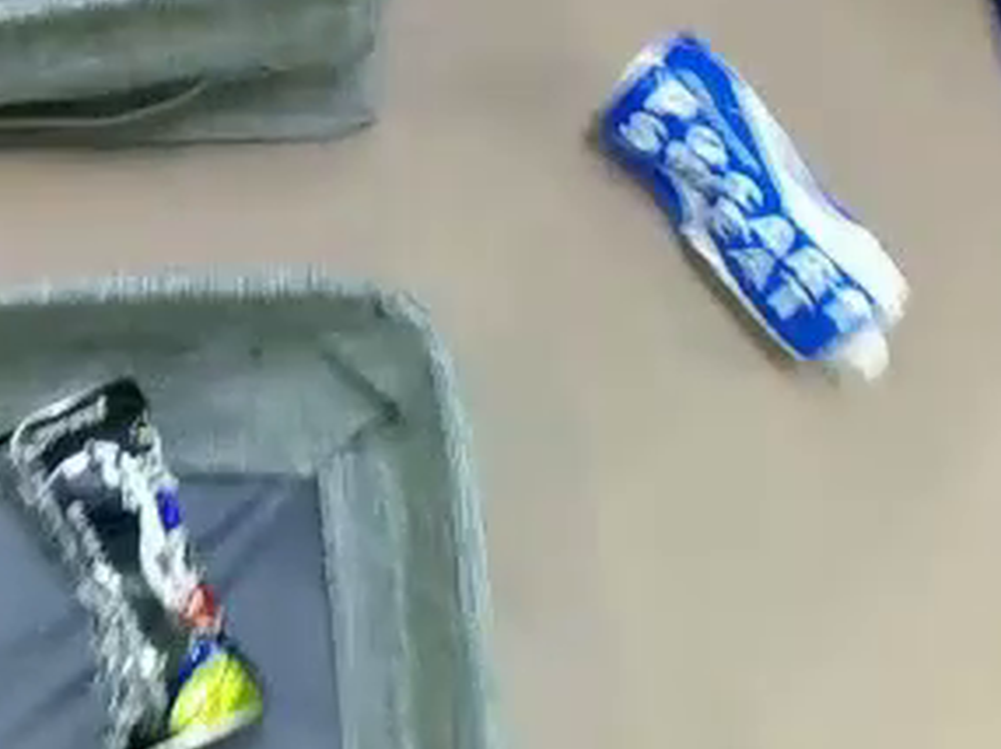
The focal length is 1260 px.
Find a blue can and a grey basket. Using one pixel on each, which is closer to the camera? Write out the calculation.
Blue can: pixel (691, 124), depth ≈ 43.0 cm
Grey basket: pixel (232, 47), depth ≈ 36.9 cm
Compare the depths: 36.9 < 43.0
Closer: grey basket
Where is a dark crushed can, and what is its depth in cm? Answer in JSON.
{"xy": [85, 474], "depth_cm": 35.5}
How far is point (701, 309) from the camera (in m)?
0.467
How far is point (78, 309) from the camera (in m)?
0.336
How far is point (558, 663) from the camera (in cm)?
43.3
